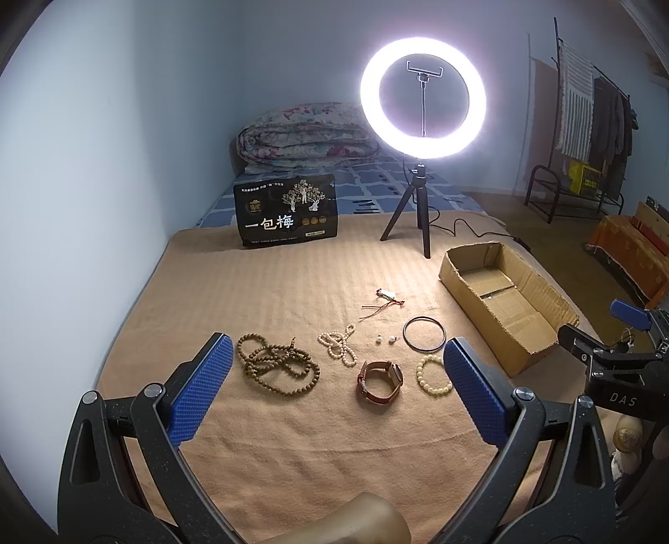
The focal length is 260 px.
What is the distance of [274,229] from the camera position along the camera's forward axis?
57.9 centimetres

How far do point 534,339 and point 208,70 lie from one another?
51.01 inches

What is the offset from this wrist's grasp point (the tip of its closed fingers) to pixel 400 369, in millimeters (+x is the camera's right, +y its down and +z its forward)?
(84, 101, 174)

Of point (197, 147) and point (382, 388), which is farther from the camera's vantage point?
point (197, 147)

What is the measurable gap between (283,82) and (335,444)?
5.437 ft

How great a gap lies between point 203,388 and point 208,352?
0.015 meters

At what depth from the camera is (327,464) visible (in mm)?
226

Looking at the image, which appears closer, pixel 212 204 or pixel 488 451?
pixel 488 451

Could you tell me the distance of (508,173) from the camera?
175.1 centimetres

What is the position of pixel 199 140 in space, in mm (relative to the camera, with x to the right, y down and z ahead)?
(-491, -444, 759)

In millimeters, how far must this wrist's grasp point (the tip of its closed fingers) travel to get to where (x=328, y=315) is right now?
293

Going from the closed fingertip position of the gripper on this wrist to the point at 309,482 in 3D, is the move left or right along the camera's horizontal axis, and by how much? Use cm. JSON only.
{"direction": "left", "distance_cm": 2.8}

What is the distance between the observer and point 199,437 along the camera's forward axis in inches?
9.40

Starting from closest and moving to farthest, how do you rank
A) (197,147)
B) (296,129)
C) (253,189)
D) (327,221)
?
(253,189)
(327,221)
(197,147)
(296,129)

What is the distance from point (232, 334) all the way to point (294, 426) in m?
0.184

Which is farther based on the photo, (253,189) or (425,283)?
(253,189)

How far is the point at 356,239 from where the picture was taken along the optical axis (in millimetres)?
615

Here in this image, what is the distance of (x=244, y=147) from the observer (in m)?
1.076

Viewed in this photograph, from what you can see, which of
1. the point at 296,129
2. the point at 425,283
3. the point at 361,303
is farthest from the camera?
the point at 296,129

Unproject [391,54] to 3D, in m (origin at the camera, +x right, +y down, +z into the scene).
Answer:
(0.105, -0.389, 0.353)

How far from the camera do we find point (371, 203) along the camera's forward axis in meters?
0.825

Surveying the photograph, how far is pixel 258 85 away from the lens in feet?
4.019

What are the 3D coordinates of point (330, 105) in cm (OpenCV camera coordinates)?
(-2.2, -78.0, 109.6)

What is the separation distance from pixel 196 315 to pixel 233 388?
173 millimetres

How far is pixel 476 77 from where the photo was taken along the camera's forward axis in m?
0.352

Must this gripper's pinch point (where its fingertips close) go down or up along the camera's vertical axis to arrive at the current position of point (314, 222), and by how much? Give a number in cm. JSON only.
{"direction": "up", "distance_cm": 13.1}

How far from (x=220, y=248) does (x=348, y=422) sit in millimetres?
498
